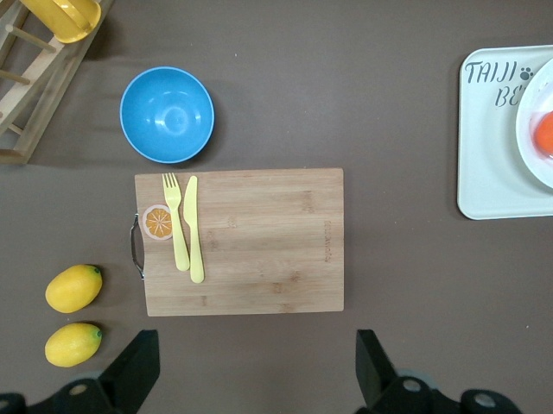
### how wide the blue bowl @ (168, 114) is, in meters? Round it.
I'd estimate 0.14m.

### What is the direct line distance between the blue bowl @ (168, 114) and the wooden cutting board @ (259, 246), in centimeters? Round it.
About 25cm.

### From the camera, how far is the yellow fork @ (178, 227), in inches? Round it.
21in from the camera.

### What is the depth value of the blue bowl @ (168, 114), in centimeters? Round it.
Estimated at 52cm.

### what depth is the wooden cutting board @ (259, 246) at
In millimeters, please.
That's 544mm.

